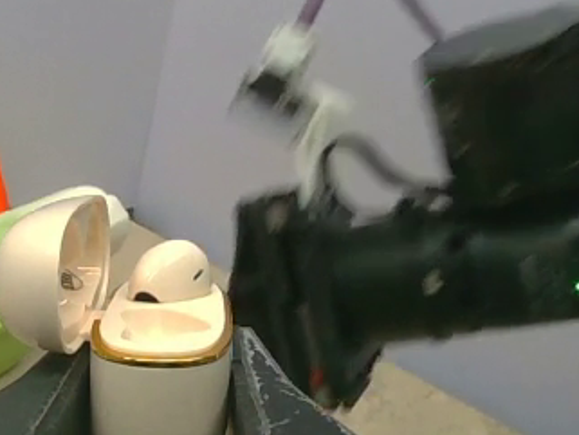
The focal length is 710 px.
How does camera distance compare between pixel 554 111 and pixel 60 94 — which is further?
pixel 60 94

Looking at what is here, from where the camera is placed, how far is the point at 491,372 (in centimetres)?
78.4

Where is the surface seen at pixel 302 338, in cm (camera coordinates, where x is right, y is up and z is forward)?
(0.5, -5.1, 30.0)

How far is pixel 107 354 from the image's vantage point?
0.11m

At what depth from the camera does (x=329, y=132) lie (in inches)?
12.75

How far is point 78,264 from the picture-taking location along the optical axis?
12.5 centimetres

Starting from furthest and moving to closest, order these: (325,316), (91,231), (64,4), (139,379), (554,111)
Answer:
(64,4)
(325,316)
(554,111)
(91,231)
(139,379)

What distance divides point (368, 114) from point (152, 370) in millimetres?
724

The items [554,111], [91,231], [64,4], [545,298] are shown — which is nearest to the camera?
[91,231]

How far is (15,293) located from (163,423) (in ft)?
0.10

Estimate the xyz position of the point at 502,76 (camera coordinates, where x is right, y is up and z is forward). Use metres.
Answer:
(0.071, 0.047, 0.247)

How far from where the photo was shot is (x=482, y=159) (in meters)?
0.26

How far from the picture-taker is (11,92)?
2.494 feet

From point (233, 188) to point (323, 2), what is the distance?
0.26 meters

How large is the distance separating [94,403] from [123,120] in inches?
33.81

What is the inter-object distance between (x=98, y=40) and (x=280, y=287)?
2.087 ft

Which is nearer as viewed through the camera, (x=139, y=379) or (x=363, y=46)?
(x=139, y=379)

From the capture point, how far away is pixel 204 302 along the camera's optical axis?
0.13 meters

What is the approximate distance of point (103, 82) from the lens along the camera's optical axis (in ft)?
2.87

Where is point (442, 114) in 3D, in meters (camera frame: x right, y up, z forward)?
(0.054, 0.036, 0.258)

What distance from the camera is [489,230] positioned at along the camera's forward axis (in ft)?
0.91

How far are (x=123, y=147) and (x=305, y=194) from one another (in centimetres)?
68.0
